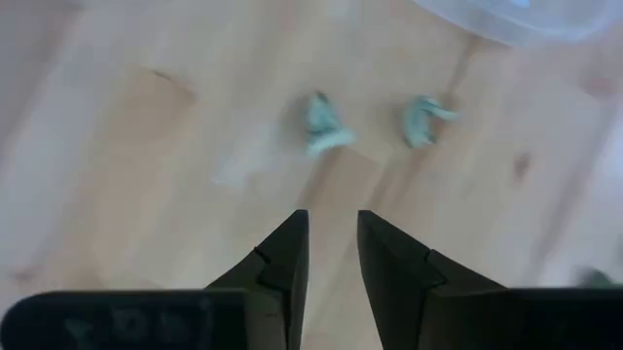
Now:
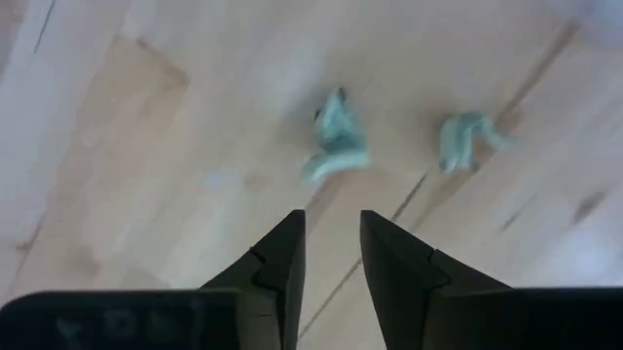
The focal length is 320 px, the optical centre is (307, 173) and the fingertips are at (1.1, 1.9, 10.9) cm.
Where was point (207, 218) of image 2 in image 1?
[213, 219]
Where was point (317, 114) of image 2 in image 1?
[305, 112]
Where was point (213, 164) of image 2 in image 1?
[218, 167]
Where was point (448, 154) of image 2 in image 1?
[410, 133]
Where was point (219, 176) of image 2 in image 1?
[223, 177]
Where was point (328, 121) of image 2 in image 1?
[313, 115]
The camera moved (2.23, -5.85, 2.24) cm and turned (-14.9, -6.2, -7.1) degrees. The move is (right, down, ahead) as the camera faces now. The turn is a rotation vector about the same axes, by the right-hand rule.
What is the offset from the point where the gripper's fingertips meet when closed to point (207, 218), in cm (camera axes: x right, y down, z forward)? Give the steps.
In image 1: (213, 219)
Lens distortion: small
Corrected for the turn = (213, 219) rotated by (14.9, 6.2, 7.1) degrees = (250, 126)
Disparity in y = 126 − 218 = -92 px
Pixels from centre = 126 − 173 = -47 px
Depth = (focal length × move down − pixels from centre × move ahead) / disparity = (320 × (-5.85) − (-47) × 2.24) / (-92) = (-1872 − (-105.28)) / (-92) = -1766.72 / (-92) = 19.2 cm
Right of the camera = (x − centre x) × depth / focal length = (207 − 307) × 19.2 / 320 = -6.0 cm
Down from the camera = (y − centre y) × depth / focal length = (218 − 173) × 19.2 / 320 = 2.7 cm
From the fingertips = (right, down, depth) − fingertips = (-6.0, 2.7, 19.2) − (1.1, 1.9, 10.9) = (-7.1, 0.8, 8.3) cm
Would the fingertips close on that exact spot? no
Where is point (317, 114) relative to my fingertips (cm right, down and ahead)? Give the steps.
In image 1: (305, 112)
Lens distortion: small
Corrected for the turn = (305, 112) rotated by (14.9, 6.2, 7.1) degrees = (355, 21)
Disparity in y = 21 − 114 = -93 px
Pixels from centre = 21 − 173 = -152 px
Depth = (focal length × move down − pixels from centre × move ahead) / disparity = (320 × (-5.85) − (-152) × 2.24) / (-93) = (-1872 − (-340.48)) / (-93) = -1531.52 / (-93) = 16.5 cm
Right of the camera = (x − centre x) × depth / focal length = (317 − 307) × 16.5 / 320 = 0.5 cm
Down from the camera = (y − centre y) × depth / focal length = (114 − 173) × 16.5 / 320 = -3.0 cm
From the fingertips = (right, down, depth) − fingertips = (0.5, -3.0, 16.5) − (1.1, 1.9, 10.9) = (-0.6, -4.9, 5.6) cm
Would the fingertips close on that exact spot? no
